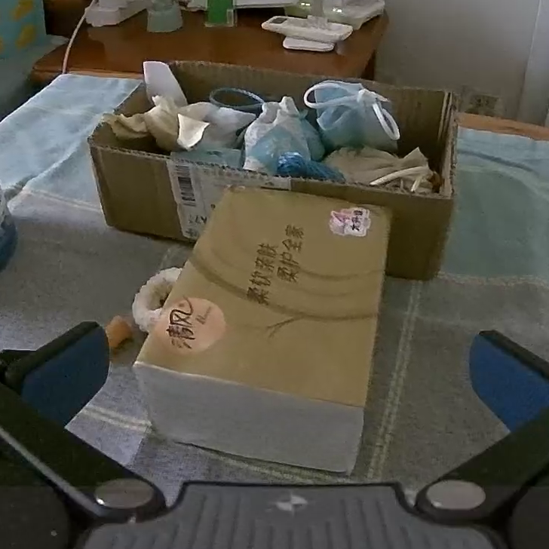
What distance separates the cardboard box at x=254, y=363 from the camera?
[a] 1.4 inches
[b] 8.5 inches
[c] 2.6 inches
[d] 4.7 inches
b
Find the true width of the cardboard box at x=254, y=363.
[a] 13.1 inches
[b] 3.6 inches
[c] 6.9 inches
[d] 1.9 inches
b
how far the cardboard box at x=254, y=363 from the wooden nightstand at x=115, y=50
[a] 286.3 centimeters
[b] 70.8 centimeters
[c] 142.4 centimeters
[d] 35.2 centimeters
b
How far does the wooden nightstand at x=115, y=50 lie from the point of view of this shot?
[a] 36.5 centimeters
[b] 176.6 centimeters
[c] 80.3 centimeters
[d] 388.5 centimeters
c
